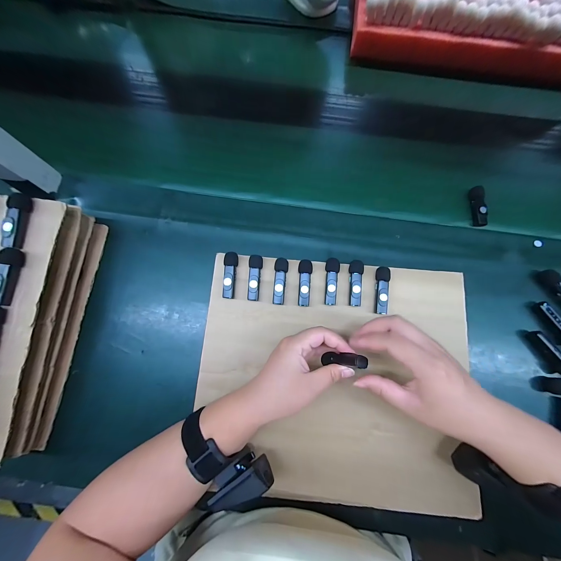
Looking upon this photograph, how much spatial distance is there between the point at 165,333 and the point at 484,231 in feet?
1.614

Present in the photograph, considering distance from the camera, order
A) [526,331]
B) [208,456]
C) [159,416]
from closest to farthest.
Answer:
[208,456], [159,416], [526,331]

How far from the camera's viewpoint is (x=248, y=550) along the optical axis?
0.630 feet

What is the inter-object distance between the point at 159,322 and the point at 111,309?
7.1 cm

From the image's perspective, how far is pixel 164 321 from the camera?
33.0 centimetres

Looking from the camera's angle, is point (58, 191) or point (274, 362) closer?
point (274, 362)

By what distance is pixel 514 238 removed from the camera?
1.173 feet

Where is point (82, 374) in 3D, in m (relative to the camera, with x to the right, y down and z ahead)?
(-0.264, 0.125, 0.318)

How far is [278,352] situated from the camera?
258 millimetres

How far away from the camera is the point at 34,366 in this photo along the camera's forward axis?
274mm

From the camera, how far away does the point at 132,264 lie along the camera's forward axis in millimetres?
340

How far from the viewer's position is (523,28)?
15.36 inches

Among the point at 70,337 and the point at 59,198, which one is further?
the point at 59,198

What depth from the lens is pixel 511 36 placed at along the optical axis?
1.321 ft

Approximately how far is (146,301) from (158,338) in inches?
2.13

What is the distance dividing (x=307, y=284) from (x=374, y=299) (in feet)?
0.317

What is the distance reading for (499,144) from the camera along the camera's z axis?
475 millimetres

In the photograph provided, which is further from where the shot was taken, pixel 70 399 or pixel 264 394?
pixel 70 399

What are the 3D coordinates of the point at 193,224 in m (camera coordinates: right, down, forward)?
(-0.132, -0.085, 0.361)

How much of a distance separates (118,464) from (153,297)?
0.628ft

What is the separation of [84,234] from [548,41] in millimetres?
791

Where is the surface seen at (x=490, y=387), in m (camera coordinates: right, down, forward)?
(0.279, 0.142, 0.316)

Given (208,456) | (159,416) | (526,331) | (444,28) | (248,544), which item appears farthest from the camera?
(444,28)
